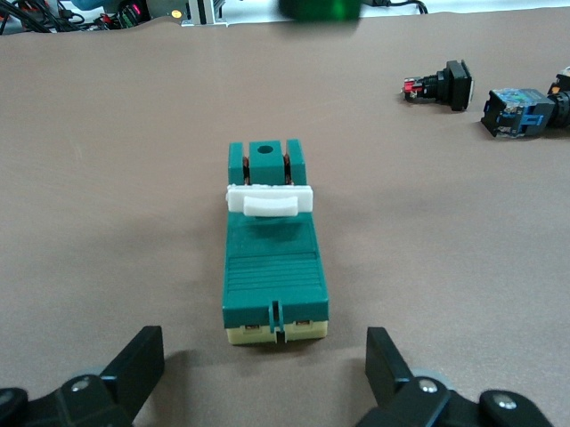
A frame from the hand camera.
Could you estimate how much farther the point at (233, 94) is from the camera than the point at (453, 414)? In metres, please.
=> 0.278 metres
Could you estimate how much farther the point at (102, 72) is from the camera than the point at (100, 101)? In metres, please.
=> 0.073 metres
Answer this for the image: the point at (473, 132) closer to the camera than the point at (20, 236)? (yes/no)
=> No
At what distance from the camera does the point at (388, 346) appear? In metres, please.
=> 0.131 metres
